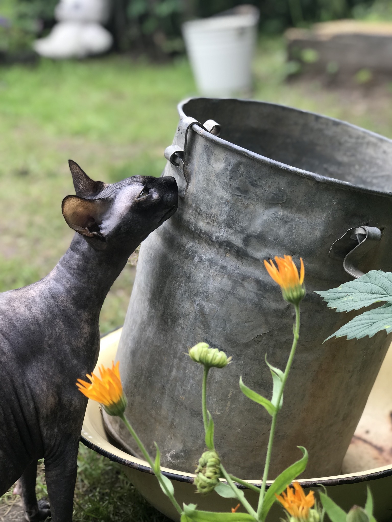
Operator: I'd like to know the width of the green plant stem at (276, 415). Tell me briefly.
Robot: 4 mm wide.
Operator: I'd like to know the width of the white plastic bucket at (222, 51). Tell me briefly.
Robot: 242 mm wide.
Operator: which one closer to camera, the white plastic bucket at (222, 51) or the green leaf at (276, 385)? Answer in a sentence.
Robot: The green leaf is in front.
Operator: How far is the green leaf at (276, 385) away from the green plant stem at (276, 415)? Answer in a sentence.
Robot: It comes to 28 mm.
